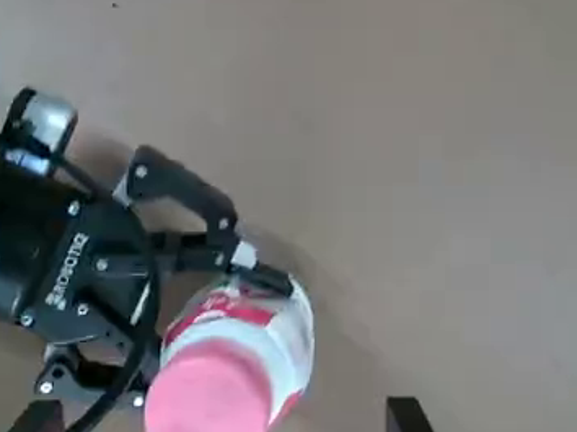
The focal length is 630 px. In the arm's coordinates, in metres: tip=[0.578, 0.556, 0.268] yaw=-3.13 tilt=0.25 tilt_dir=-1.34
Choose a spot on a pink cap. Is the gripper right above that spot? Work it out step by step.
Pink cap: at (209, 398)
Spot straight below the gripper: (254, 363)
Gap right in the picture ≈ -0.015 m
Gap up in the picture ≈ -0.011 m
Picture right, in the arm's axes = (cos(yaw), sin(yaw)) = (cos(-3.13), sin(-3.13)) = (-1.000, -0.012)
Picture up, in the arm's axes = (-sin(yaw), cos(yaw)) = (0.012, -1.000)
Move = gap right × picture right + gap up × picture up = -0.015 × (-1.000, -0.012) + (-0.011) × (0.012, -1.000) = (0.015, 0.011) m
Target = tip + move = (0.578, 0.556) + (0.015, 0.011) = (0.593, 0.567) m
Distance to move = √(0.015² + 0.011²) = 0.019 m
Lined up (within 0.02 m)? 0.019 < 0.02, so yes
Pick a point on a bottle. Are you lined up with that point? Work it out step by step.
Bottle: at (235, 372)
Spot straight below the gripper: (254, 363)
Gap right in the picture ≈ -0.006 m
Gap up in the picture ≈ -0.002 m
Picture right, in the arm's axes = (cos(yaw), sin(yaw)) = (cos(-3.13), sin(-3.13)) = (-1.000, -0.012)
Picture up, in the arm's axes = (-sin(yaw), cos(yaw)) = (0.012, -1.000)
Move = gap right × picture right + gap up × picture up = -0.006 × (-1.000, -0.012) + (-0.002) × (0.012, -1.000) = (0.006, 0.002) m
Target = tip + move = (0.578, 0.556) + (0.006, 0.002) = (0.584, 0.558) m
Distance to move = √(0.006² + 0.002²) = 0.006 m
Lined up (within 0.02 m)? 0.006 < 0.02, so yes
